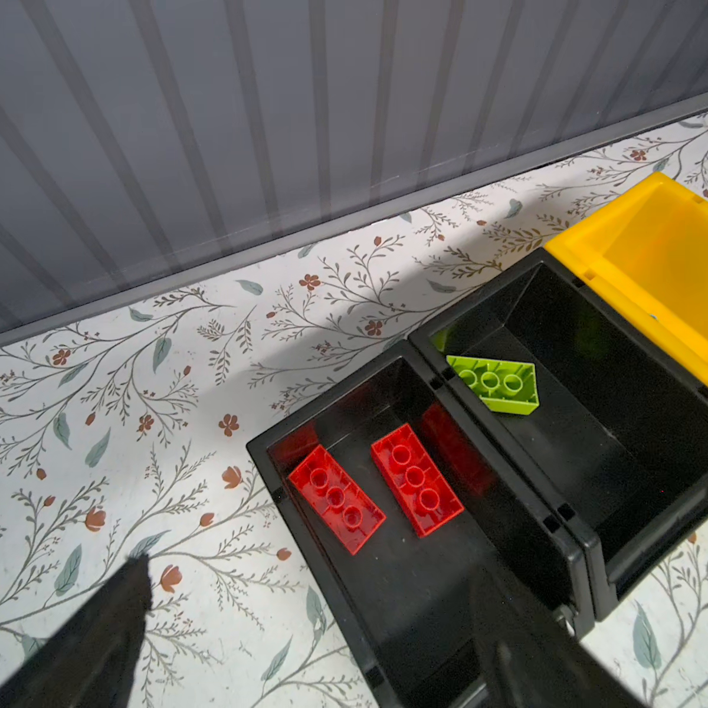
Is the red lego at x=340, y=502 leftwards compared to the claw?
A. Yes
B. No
B. No
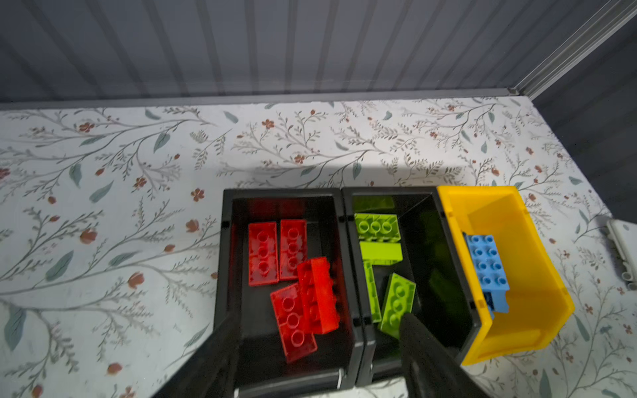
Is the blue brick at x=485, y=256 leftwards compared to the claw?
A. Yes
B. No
B. No
